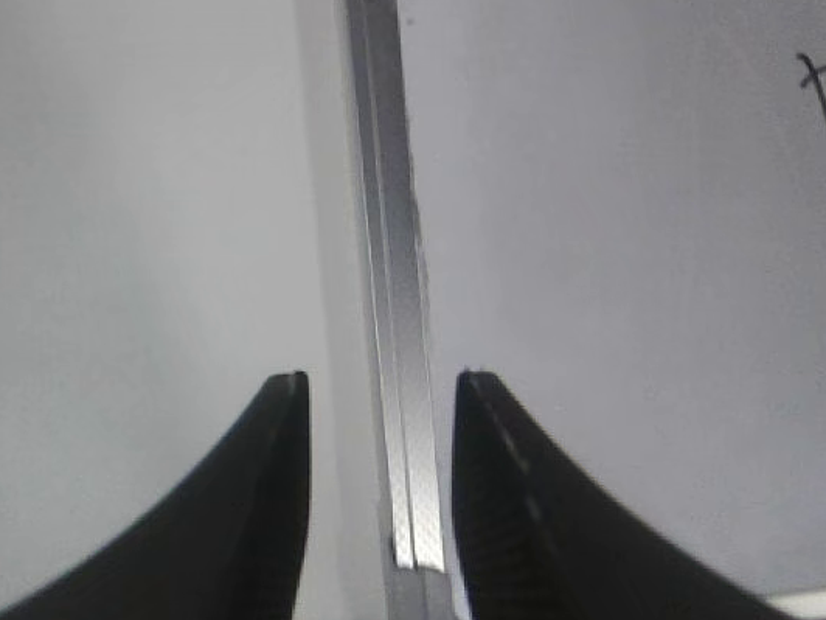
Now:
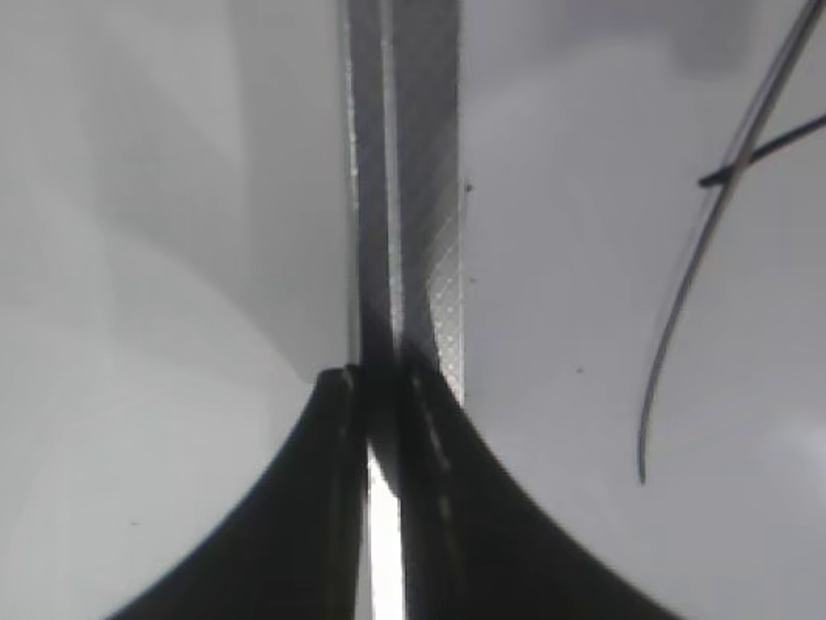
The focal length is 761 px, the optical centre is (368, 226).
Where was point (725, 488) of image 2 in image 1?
out of view
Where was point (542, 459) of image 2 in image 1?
out of view
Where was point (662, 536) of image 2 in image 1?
[547, 35]
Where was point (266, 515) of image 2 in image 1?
on the gripper
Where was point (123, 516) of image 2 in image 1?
[210, 5]
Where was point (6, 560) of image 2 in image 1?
[138, 34]
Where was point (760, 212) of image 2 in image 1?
out of view
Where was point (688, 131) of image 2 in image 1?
out of view
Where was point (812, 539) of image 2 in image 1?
[649, 42]
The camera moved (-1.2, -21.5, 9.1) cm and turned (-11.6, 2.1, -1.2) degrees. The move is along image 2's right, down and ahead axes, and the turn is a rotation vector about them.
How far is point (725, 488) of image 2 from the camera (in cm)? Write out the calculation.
Match in image 1: out of view, so can't triangulate
Estimated depth ≈ 19.4 cm
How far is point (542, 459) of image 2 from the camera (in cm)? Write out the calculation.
Match in image 1: out of view, so can't triangulate
Estimated depth ≈ 18.6 cm
